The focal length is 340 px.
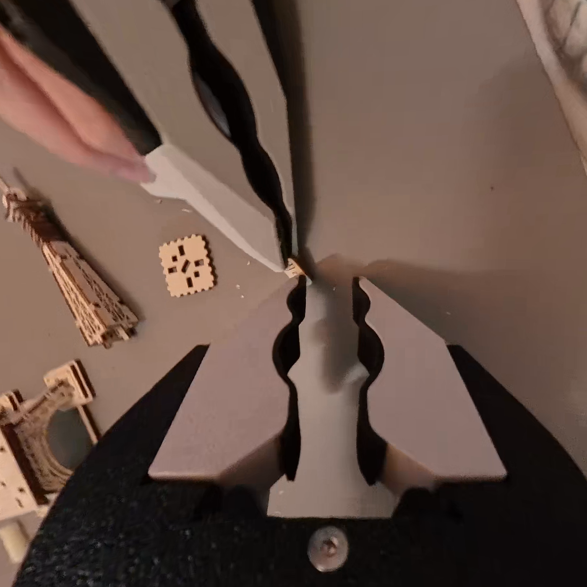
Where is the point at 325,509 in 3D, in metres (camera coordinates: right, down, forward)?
(0.018, 0.114, 0.168)

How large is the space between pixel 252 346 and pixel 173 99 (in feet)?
0.253

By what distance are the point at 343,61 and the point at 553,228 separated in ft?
0.363

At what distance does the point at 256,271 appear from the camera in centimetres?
17.1

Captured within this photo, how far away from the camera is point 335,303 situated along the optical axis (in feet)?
0.518

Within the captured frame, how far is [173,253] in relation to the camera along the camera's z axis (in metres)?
0.183

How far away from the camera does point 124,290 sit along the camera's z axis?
200 millimetres

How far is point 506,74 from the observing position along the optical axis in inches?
4.99

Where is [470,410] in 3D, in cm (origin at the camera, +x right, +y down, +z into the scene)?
(4.1, 2.7, 7.1)

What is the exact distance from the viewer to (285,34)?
157mm

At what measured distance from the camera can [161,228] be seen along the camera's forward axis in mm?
188

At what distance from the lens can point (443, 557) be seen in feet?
0.144

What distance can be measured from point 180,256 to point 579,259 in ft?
0.587

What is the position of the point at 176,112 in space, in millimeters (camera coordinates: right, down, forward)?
(-33, -53, 110)

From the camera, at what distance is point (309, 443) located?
6.62 inches
